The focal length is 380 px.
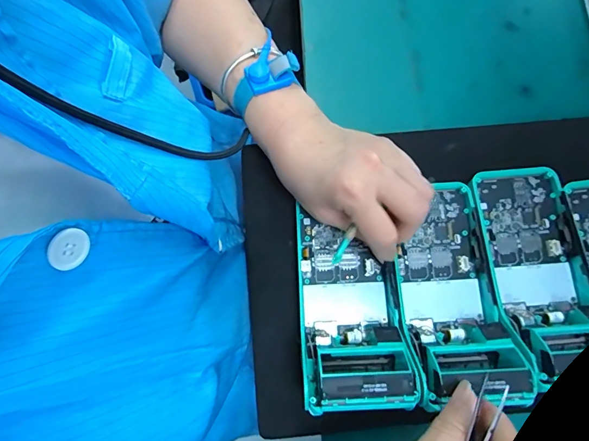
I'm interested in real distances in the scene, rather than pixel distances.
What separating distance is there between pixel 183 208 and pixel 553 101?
36.9 centimetres

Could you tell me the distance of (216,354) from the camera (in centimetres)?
26.7

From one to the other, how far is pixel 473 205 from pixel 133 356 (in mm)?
285

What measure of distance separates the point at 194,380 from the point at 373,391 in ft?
0.381

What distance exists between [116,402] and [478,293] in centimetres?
27.6

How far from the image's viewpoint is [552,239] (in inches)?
12.63

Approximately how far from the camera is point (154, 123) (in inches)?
9.32

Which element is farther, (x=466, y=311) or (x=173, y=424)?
(x=466, y=311)

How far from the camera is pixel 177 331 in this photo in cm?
23.9

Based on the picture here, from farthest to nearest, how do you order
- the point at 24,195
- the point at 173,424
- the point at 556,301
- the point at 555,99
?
the point at 555,99 > the point at 556,301 > the point at 173,424 > the point at 24,195

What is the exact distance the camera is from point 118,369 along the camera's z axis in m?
0.202

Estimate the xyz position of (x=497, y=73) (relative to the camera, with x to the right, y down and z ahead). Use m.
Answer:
(0.204, -0.149, 0.382)

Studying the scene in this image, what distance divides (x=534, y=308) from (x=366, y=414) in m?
0.164

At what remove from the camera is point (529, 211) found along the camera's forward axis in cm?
32.8

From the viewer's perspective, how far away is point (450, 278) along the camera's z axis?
0.318 meters

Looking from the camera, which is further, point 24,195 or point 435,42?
point 435,42

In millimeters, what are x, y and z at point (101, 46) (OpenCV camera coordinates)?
(-107, -96, 210)

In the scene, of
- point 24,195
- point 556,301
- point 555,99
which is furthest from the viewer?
point 555,99

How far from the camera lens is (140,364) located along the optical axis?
8.42 inches

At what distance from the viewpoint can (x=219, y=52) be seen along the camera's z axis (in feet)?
1.038

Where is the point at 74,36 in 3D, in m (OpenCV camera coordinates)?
(-0.113, -0.095, 0.196)

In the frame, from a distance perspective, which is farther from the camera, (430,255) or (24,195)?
(430,255)

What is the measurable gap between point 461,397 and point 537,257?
0.156 m
